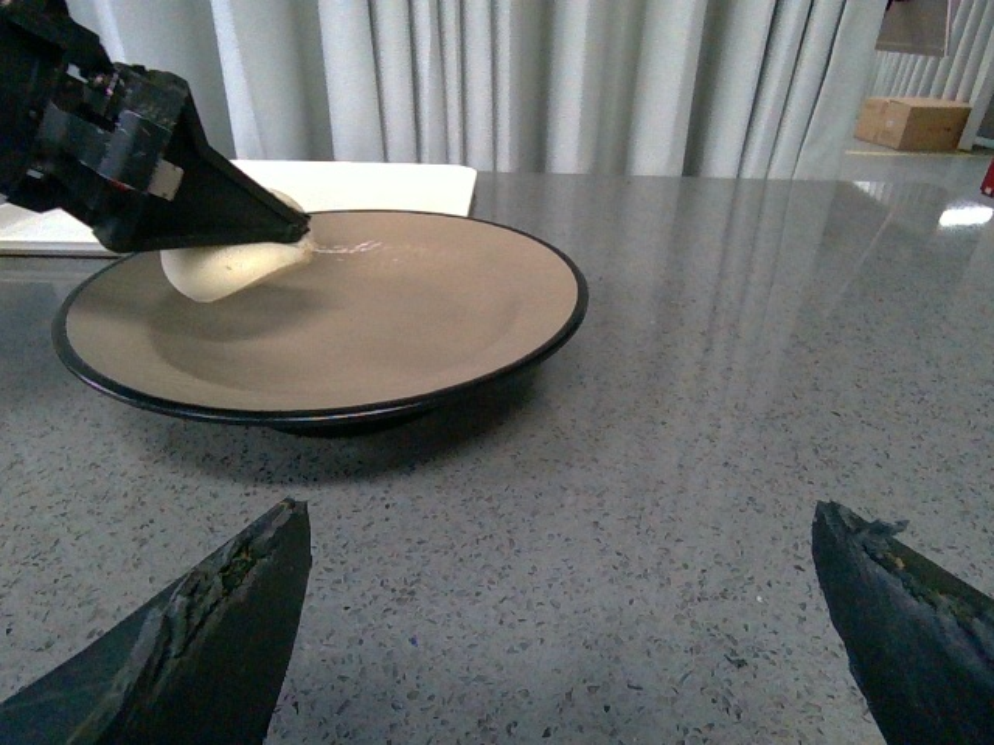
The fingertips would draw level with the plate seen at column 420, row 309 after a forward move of 0.222 m.
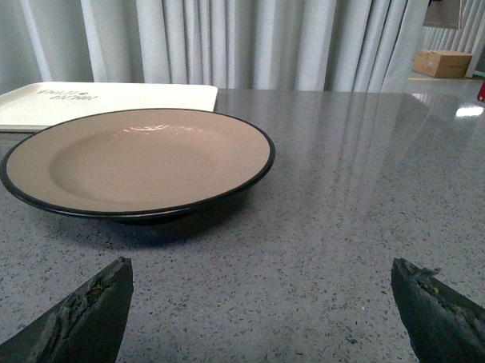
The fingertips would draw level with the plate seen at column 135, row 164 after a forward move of 0.214 m.
